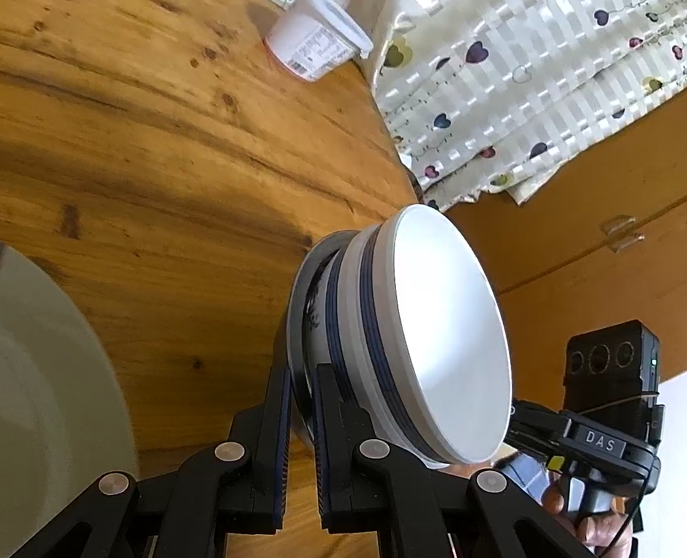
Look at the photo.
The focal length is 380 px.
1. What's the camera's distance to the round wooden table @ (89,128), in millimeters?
168 mm
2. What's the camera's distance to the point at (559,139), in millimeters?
853 mm
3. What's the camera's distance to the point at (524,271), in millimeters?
991 mm
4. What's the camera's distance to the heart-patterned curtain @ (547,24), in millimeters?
646 mm
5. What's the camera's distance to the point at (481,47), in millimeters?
735 mm
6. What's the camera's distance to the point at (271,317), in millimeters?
227 mm
